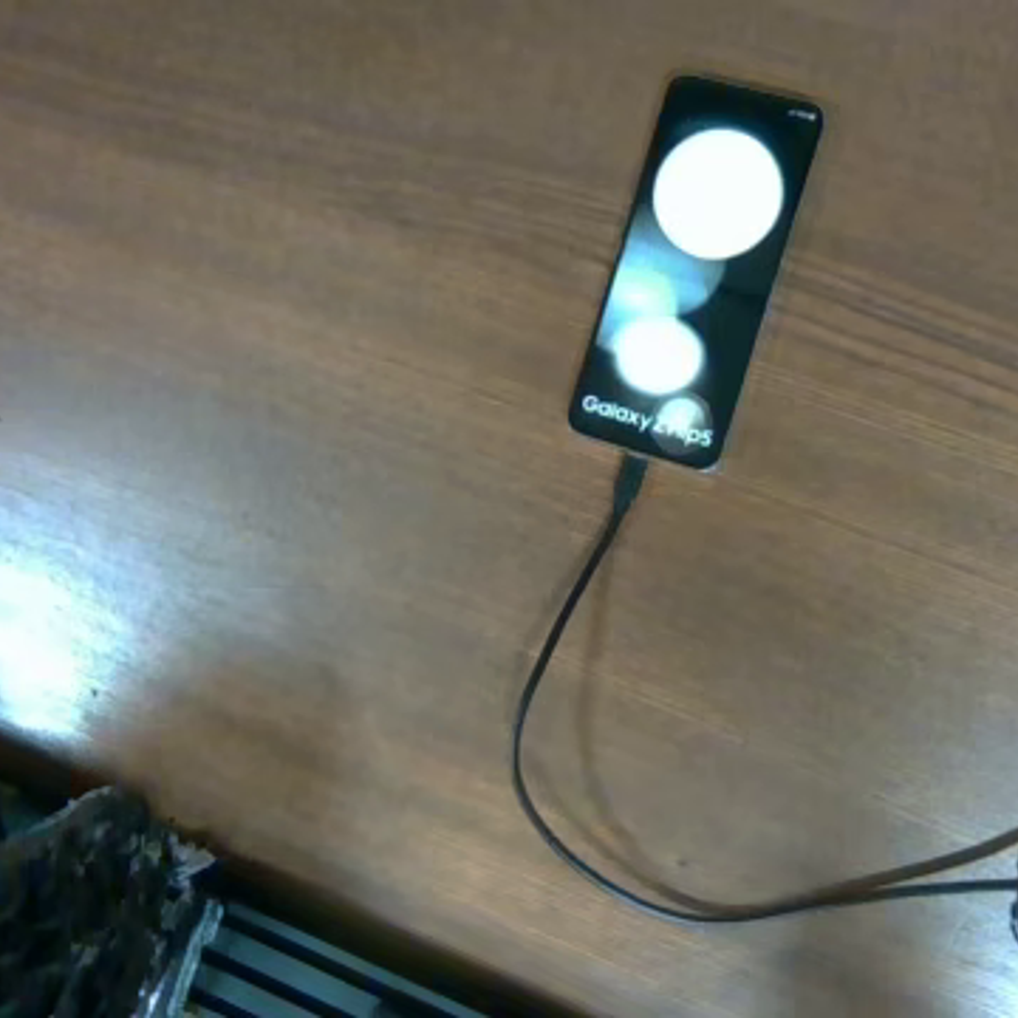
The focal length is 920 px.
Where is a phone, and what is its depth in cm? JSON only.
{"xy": [736, 137], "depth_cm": 40.4}
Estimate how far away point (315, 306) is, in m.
0.440
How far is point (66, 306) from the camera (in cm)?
46.3
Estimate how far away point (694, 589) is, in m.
0.406
